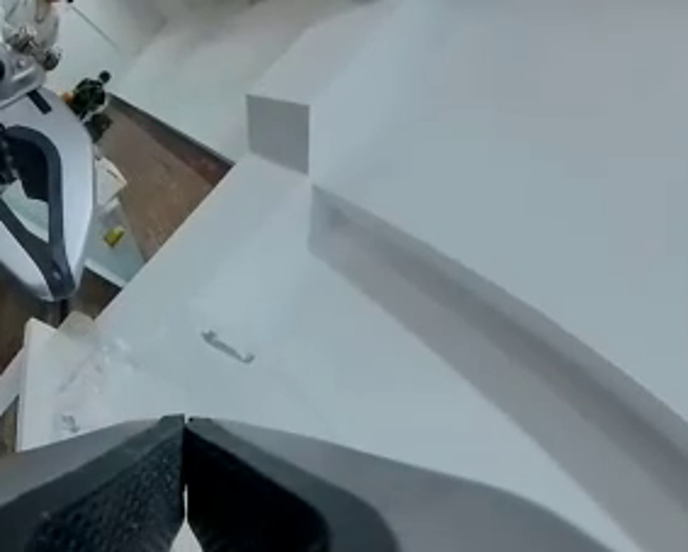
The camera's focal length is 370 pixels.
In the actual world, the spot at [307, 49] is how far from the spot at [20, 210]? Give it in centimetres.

119.1

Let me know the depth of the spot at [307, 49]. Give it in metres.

1.152

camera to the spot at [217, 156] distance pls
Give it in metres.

1.657

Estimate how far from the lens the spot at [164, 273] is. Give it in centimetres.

116.2

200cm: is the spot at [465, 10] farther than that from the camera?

no

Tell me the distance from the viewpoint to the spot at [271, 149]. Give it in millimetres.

1193

